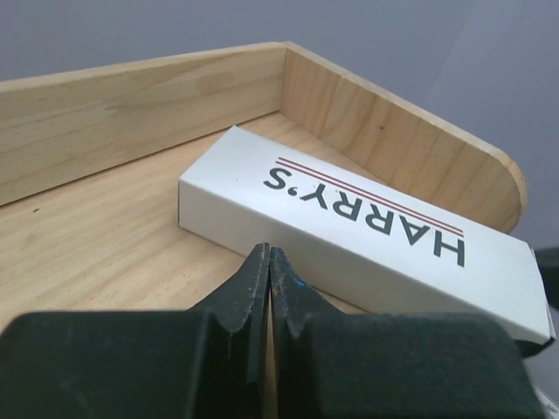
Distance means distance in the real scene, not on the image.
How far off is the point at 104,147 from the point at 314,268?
0.423 feet

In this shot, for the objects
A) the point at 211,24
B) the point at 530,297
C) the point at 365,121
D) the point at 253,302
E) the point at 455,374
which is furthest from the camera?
the point at 211,24

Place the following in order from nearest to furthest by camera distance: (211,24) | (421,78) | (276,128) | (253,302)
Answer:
(253,302)
(276,128)
(211,24)
(421,78)

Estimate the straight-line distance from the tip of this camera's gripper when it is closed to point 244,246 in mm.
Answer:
20

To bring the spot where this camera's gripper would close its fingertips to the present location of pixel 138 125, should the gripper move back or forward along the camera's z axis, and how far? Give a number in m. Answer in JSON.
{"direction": "forward", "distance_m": 0.044}

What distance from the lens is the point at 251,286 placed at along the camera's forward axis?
0.096 m

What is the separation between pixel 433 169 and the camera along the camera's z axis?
0.214 metres

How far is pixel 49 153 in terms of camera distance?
0.540ft

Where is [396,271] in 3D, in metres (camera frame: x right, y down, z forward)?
(0.050, 0.024, 0.139)

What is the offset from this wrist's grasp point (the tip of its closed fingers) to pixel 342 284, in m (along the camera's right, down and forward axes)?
(0.033, 0.014, 0.006)

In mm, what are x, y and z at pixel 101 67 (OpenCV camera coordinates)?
(-87, -74, 172)

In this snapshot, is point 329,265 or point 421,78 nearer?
point 329,265

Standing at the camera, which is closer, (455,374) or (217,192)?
(455,374)

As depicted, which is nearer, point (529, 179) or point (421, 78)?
point (529, 179)

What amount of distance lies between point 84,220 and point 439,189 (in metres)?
0.205

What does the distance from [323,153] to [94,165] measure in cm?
15.1

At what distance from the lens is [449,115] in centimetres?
64.6

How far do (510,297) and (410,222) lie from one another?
0.049 metres

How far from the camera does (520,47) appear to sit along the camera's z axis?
0.529 m

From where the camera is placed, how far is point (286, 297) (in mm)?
88

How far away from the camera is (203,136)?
0.774ft

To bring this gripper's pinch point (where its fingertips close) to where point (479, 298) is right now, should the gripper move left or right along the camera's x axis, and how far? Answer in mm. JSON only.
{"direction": "right", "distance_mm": 85}

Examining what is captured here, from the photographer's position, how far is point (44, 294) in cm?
13.7

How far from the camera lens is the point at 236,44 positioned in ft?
1.371

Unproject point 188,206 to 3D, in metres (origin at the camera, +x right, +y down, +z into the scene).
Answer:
(-0.040, -0.003, 0.164)

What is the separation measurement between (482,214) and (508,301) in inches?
3.20

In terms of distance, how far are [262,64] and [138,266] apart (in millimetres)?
165
